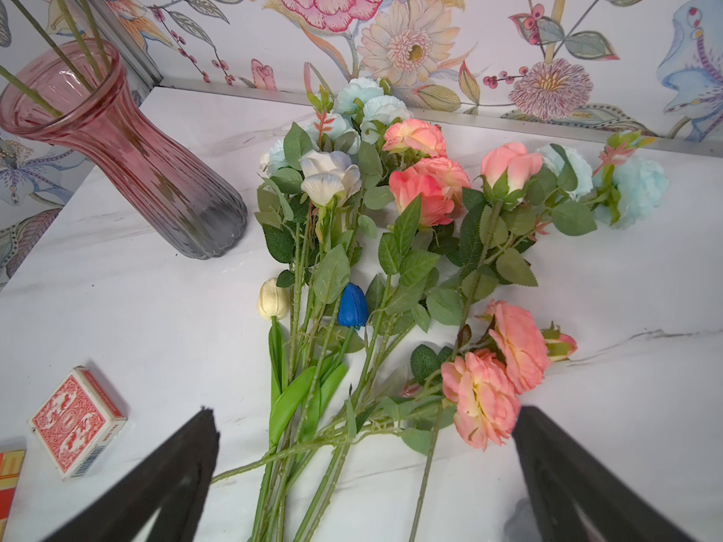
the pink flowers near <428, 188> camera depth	29.2 cm
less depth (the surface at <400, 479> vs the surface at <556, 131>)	The surface at <400, 479>
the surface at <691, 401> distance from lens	26.7 cm
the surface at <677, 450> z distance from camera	25.7 cm
